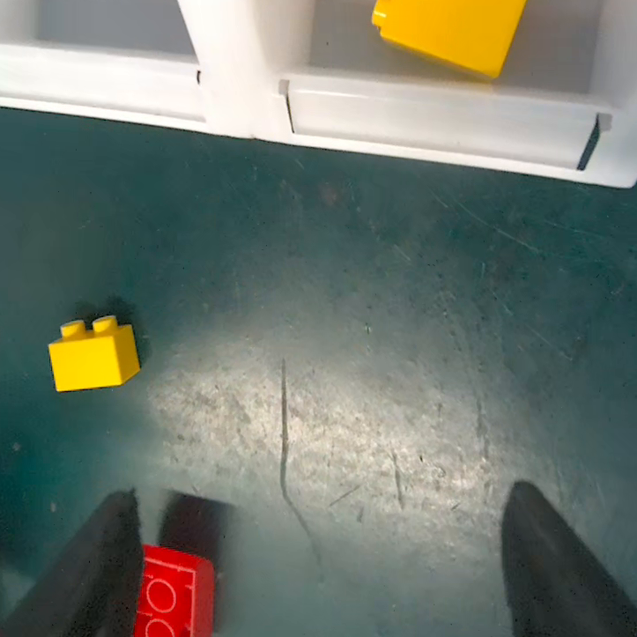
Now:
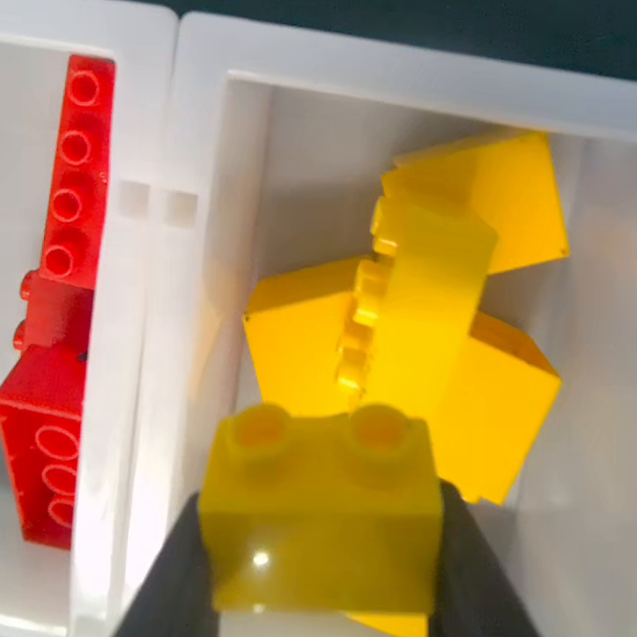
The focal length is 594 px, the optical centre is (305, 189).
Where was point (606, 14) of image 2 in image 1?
out of view
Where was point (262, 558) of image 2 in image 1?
moved
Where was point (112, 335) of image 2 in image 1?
out of view
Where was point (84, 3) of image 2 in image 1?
out of view
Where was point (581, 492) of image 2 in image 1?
out of view
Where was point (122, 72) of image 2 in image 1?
out of view
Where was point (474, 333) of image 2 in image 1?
out of view
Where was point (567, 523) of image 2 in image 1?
out of view
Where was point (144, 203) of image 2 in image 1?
out of view
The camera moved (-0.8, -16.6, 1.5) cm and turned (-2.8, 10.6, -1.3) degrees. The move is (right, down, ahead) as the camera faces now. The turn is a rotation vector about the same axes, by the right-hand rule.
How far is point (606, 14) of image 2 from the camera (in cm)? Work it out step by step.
Same point in image 1: out of view, so can't triangulate
Depth by eye: about 17.9 cm
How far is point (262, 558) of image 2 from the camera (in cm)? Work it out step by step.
Same point in image 1: it moved, so can't triangulate
Depth by eye: about 7.9 cm
